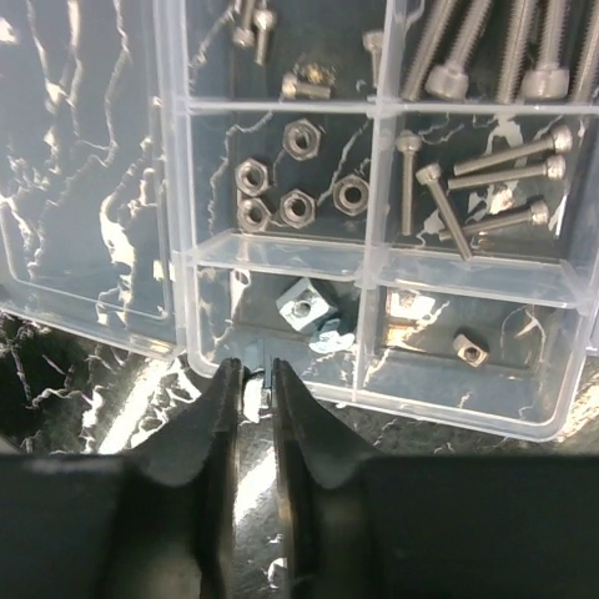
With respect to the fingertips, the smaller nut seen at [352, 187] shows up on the right side of the frame.
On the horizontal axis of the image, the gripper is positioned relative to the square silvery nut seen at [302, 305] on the left.
